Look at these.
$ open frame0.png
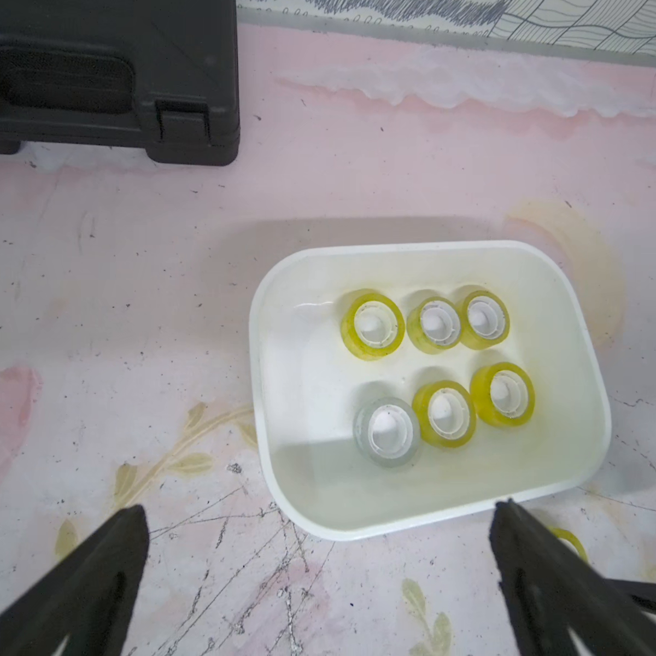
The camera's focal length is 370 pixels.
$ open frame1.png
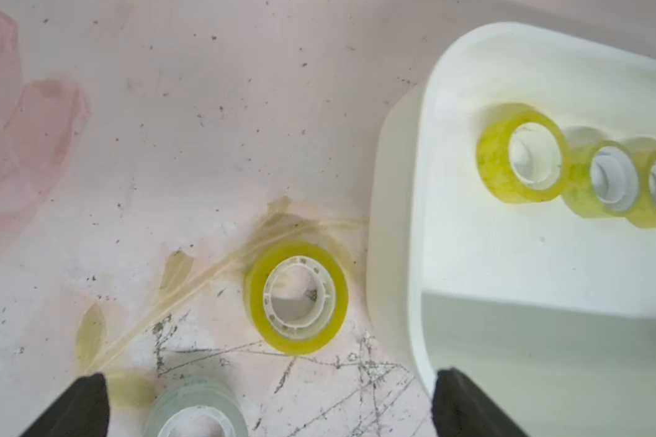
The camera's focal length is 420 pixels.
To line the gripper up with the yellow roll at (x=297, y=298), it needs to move 0.5 inches right.
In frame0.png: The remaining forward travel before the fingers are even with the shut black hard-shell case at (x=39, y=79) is 9.4 inches.
